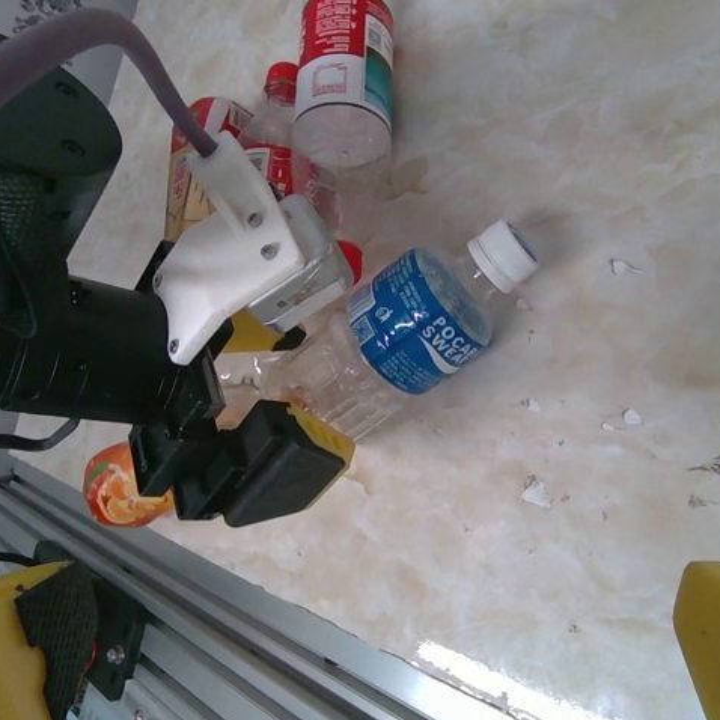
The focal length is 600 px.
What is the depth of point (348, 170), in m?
0.418
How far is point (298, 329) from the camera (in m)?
0.340
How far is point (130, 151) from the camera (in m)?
0.661
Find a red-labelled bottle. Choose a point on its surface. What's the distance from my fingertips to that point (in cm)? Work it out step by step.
Where the fingertips would meet: pixel (385, 591), depth ≈ 9.3 cm
Red-labelled bottle: pixel (347, 76), depth ≈ 35.6 cm
Forward = object depth - fingertip depth = 35.6 - 9.3 = 26.3 cm
Right of the fingertips ≈ -2.1 cm
Down from the fingertips ≈ -21.1 cm
Total distance = sqrt(forward^2 + right^2 + down^2) = sqrt(26.3^2 + (-2.1)^2 + (-21.1)^2) = 33.8 cm
